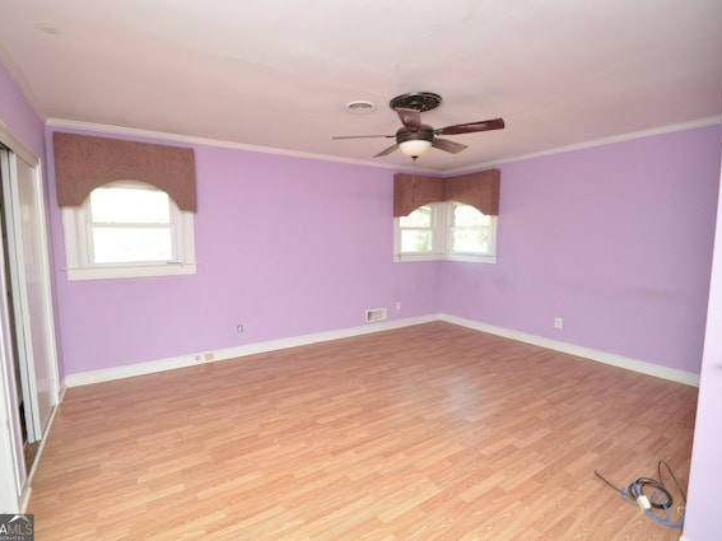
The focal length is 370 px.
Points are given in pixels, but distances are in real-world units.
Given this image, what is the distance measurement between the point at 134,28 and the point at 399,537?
270 centimetres

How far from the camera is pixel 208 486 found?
2033 mm

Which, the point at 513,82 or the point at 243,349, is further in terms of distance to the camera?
the point at 243,349

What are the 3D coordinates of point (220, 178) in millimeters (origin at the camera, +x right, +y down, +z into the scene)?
(-1501, -981, 3909)

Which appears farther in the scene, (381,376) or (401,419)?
(381,376)

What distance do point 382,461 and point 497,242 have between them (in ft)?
11.8

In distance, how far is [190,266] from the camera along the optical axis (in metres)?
3.81

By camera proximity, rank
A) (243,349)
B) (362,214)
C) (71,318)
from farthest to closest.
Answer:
1. (362,214)
2. (243,349)
3. (71,318)

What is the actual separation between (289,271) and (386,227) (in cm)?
158

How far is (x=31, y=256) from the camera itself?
8.40 feet

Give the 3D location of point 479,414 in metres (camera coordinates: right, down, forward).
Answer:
(0.93, 1.13, 2.86)

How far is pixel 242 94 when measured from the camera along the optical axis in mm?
2561

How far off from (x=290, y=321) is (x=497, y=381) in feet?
7.98

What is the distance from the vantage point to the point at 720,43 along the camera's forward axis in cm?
187

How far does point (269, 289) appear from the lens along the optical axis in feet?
14.2

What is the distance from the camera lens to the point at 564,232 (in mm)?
4266

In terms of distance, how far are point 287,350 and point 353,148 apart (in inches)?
98.5

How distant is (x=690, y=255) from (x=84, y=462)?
16.4ft

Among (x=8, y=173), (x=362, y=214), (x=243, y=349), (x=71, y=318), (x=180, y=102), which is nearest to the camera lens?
(x=8, y=173)

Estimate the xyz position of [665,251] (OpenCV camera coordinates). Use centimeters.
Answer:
(290, -18, 349)

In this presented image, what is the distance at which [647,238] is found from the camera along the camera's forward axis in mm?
3605

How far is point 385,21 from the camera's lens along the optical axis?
1682mm
